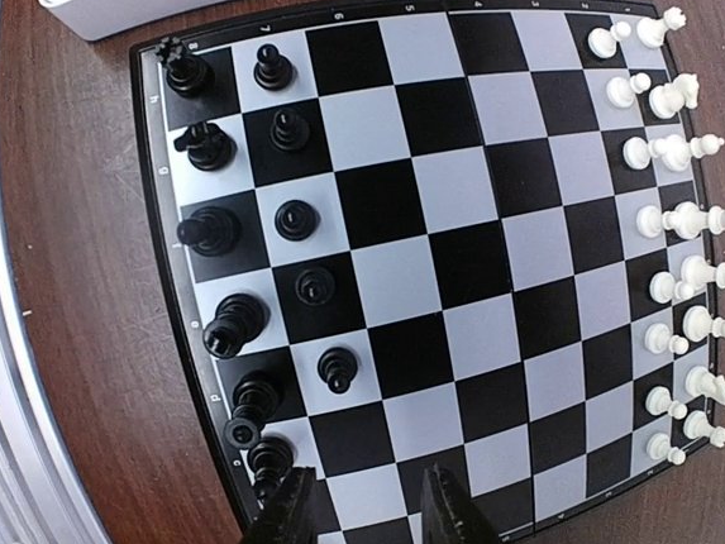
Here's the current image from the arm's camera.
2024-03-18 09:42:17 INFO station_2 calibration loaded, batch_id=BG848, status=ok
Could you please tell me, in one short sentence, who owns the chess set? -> I'm sorry, but I can't tell who owns the chess set from a photo.
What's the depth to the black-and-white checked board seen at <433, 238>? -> Its depth is about 0.17 m.
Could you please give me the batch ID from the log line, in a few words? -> The batch ID is BG848.
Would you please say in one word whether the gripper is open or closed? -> Open
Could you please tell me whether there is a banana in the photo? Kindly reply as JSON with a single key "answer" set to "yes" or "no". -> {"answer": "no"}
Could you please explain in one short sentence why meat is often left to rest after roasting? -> Resting lets the juices settle back into the meat, so less is lost when it is carved.
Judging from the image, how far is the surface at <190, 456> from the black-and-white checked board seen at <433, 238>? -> Just about 0.15 m.
